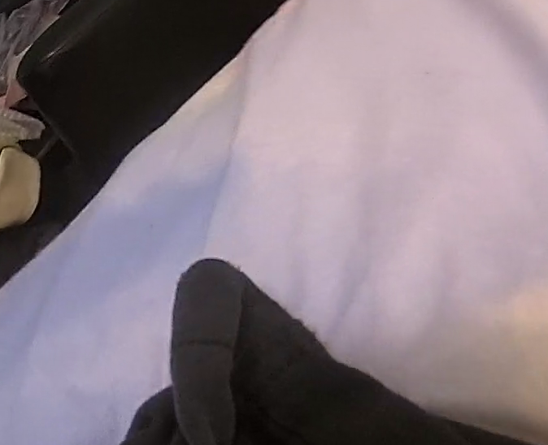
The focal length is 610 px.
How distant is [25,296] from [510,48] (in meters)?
0.226

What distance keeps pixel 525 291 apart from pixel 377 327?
0.042 meters

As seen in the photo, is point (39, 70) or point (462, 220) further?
point (39, 70)

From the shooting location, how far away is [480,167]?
190mm

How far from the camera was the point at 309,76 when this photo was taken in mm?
270

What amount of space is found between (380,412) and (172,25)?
22.22 inches

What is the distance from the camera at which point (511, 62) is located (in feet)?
0.722

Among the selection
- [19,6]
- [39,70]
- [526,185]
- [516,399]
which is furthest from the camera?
[19,6]

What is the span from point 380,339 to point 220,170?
0.112 metres

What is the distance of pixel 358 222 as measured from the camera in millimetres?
194

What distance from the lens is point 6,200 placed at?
2.345 feet

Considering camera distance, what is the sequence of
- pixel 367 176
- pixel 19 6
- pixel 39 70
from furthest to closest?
pixel 19 6
pixel 39 70
pixel 367 176

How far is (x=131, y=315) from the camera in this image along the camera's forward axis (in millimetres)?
204

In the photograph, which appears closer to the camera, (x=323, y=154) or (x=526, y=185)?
(x=526, y=185)

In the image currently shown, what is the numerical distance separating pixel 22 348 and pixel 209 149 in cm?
11.6

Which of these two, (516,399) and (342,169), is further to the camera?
(342,169)

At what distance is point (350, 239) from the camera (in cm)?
19.0

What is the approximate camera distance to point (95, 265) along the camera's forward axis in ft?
0.769

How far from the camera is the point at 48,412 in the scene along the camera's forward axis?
187 mm

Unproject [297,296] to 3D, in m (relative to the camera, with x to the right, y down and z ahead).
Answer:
(0.007, 0.022, 0.182)

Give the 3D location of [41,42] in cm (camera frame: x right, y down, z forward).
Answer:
(-23.6, -19.2, 57.8)

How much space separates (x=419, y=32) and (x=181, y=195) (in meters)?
0.129

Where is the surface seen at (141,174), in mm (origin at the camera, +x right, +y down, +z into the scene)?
(-60, -22, 271)
